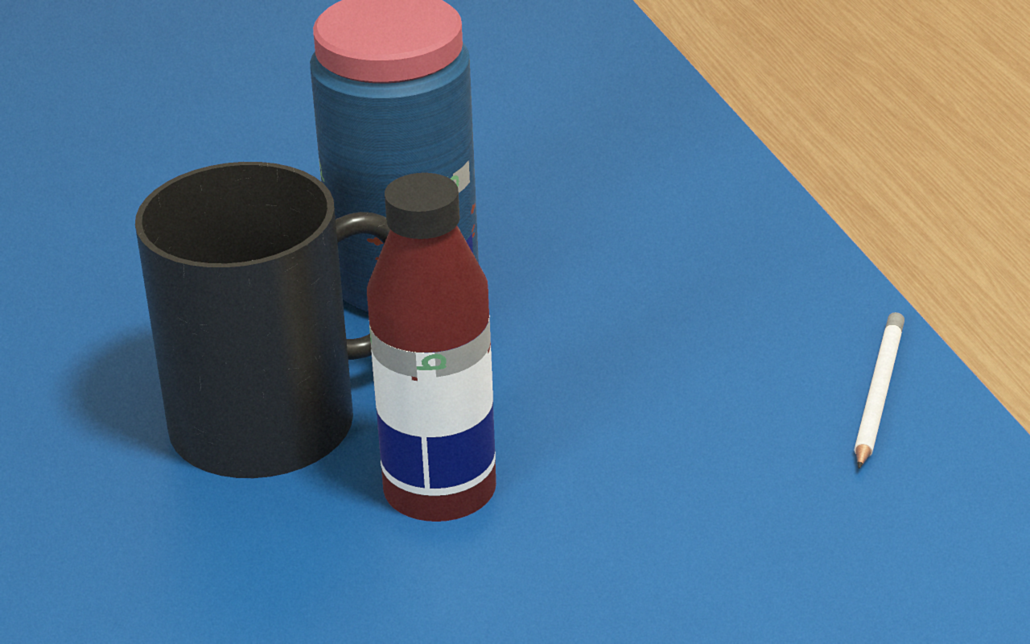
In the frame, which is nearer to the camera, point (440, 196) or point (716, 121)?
point (440, 196)

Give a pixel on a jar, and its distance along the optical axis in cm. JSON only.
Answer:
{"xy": [390, 114], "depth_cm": 94.2}

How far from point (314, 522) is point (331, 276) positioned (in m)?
0.108

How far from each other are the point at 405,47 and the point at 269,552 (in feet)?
0.791

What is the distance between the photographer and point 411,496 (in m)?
0.883

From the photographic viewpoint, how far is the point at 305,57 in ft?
4.090

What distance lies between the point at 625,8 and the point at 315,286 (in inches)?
18.83

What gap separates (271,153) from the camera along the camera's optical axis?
3.781ft

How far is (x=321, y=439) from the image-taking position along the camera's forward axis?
920 mm

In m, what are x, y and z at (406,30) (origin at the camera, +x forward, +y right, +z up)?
(0.949, -0.051, 0.137)

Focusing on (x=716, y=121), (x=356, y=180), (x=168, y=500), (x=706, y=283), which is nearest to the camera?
(x=168, y=500)

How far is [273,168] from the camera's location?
91.6cm

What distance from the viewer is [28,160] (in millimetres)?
1153

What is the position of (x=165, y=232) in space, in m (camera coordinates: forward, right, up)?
(0.913, -0.158, 0.040)

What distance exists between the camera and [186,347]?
0.881m

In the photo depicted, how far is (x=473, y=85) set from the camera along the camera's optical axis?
3.975ft

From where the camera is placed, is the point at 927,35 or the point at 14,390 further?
the point at 927,35

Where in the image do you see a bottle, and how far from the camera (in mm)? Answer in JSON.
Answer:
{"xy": [431, 357], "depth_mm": 836}

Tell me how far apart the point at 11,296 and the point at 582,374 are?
301mm
